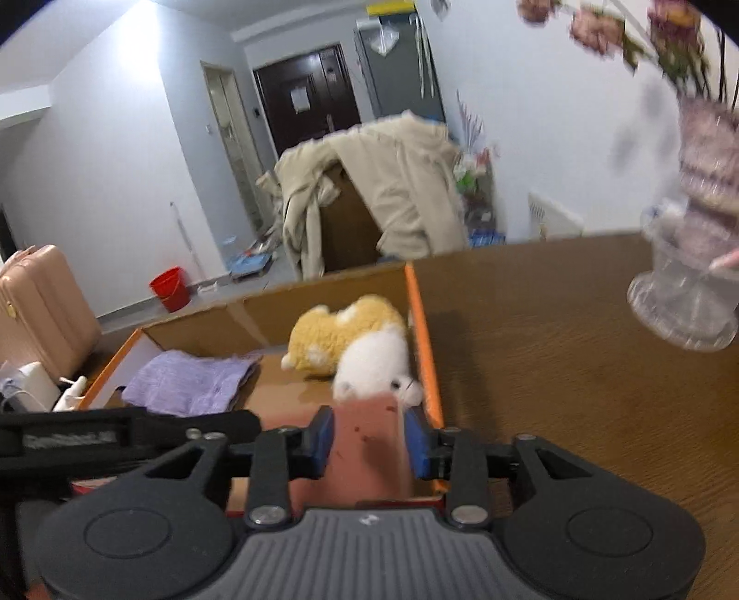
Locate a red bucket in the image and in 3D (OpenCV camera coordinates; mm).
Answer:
[170, 288], at (-1679, -378, 2505)

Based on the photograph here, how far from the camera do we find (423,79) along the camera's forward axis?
83.66 inches

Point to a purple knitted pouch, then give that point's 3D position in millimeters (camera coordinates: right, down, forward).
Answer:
(189, 383), at (-179, 49, 303)

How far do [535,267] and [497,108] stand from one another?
127.6 centimetres

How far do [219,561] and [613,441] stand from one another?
9.53 inches

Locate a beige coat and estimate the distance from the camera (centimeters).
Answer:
(383, 194), 88.4 centimeters

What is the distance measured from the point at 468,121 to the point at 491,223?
0.662 meters

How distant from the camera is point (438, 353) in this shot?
307mm

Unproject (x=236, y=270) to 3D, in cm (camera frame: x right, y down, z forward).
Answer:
(-111.3, -52.0, 264.2)

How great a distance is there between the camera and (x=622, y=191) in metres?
0.584

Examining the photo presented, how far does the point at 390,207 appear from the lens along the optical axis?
890 mm

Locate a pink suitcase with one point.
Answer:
(36, 309)

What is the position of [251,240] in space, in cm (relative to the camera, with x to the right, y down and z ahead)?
(-117.4, -91.2, 313.3)

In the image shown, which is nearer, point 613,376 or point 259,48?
point 613,376

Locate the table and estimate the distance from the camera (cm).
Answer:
[554, 360], 26.2 cm

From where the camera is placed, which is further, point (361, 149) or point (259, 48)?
point (259, 48)

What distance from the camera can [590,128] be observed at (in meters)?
0.621

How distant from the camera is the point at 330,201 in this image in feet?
3.020

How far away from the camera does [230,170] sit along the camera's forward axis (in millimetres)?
2830

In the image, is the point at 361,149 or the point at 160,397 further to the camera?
the point at 361,149

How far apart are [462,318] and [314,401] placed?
167 millimetres

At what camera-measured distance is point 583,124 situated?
642 millimetres
